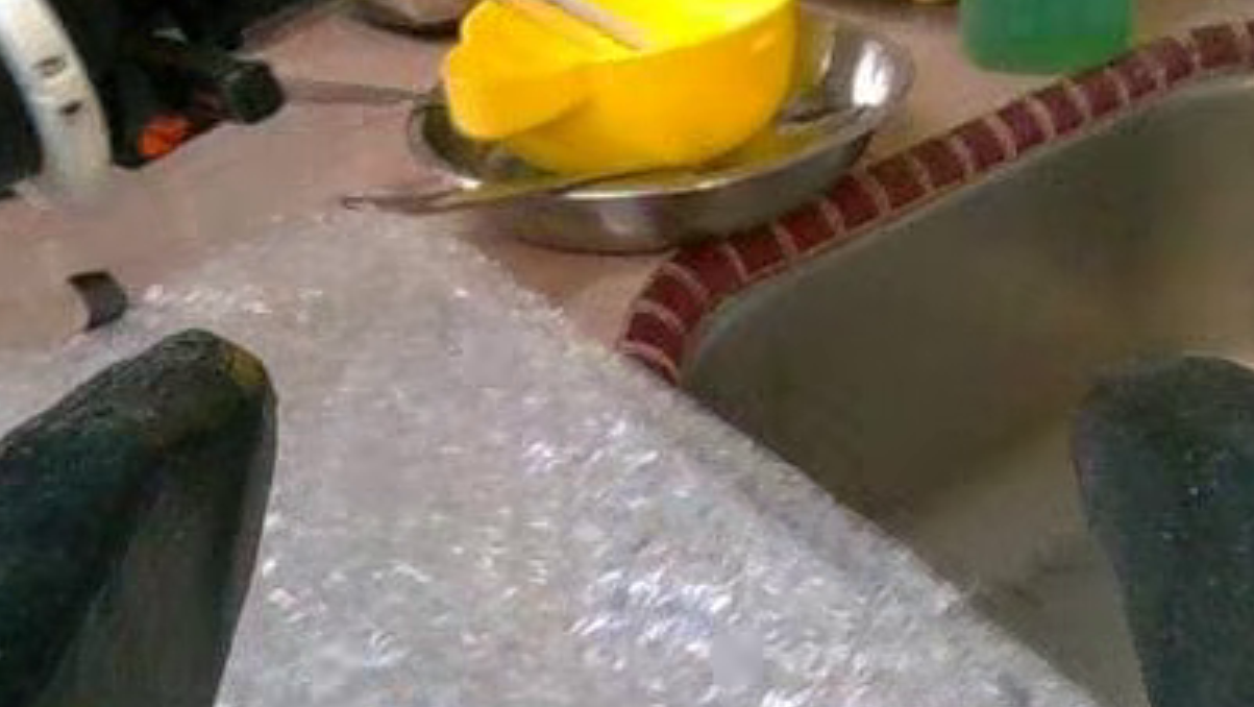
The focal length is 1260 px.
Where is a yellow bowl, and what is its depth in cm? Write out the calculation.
Position in the image: (580, 107)
Edges: (449, 103), (792, 34)
Apparent span = √((792 - 449)² + (103 - 34)²) = 350 px
Actual span ≈ 10.6 cm
Distance from the camera = focal length × actual span / apparent span = 1260 × 10.6 / 350 = 38.2 cm
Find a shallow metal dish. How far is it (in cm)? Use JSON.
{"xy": [677, 208], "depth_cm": 36.2}
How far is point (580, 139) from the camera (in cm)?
37.3
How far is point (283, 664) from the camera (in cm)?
22.7
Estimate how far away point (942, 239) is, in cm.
41.2
